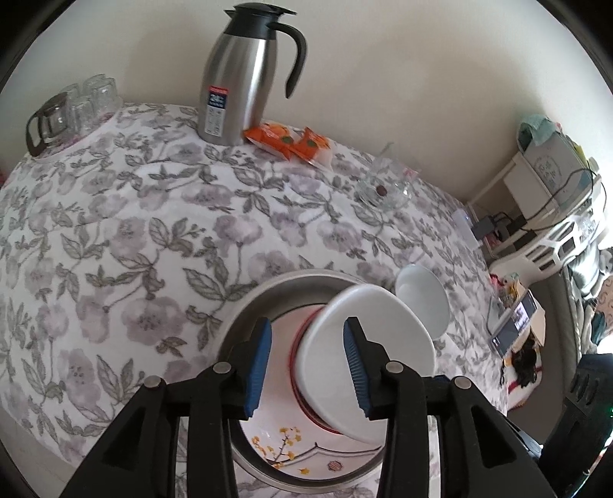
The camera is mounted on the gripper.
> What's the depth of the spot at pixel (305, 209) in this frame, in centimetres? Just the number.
36.2
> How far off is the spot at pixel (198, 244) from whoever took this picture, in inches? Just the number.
11.0
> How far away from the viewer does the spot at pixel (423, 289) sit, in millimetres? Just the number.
333
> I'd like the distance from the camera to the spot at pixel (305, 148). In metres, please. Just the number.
0.393
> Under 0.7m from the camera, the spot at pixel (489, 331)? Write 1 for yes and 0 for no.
1
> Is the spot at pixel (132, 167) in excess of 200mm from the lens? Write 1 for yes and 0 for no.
1
